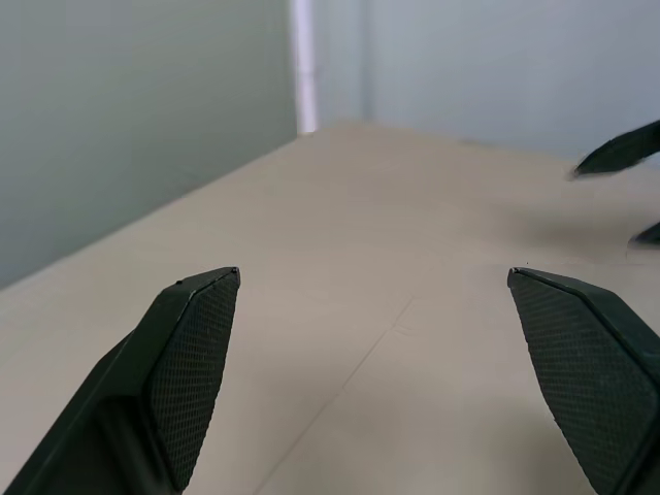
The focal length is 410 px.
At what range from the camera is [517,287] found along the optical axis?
100 mm

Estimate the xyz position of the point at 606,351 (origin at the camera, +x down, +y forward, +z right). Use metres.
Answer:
(0.017, 0.066, 0.046)

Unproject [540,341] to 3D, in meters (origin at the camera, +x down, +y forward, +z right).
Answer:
(0.021, 0.088, 0.046)

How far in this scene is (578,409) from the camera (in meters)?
0.074

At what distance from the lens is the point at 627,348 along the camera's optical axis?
0.063 m

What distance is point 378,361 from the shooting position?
0.355 meters

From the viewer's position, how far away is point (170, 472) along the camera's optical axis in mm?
65

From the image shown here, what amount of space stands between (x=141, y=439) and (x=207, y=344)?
0.023 metres

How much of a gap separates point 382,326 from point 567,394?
316mm

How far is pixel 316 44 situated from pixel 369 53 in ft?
0.428

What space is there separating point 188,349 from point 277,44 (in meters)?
0.944

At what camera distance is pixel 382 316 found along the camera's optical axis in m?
0.402

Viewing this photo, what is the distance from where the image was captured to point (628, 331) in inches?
2.57

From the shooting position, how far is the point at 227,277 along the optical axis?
95 mm

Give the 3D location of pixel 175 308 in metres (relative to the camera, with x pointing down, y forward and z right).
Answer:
(0.011, 0.071, -0.027)

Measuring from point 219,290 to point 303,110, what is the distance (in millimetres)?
976

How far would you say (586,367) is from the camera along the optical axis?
0.072 meters

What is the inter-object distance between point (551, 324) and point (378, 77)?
98.9cm
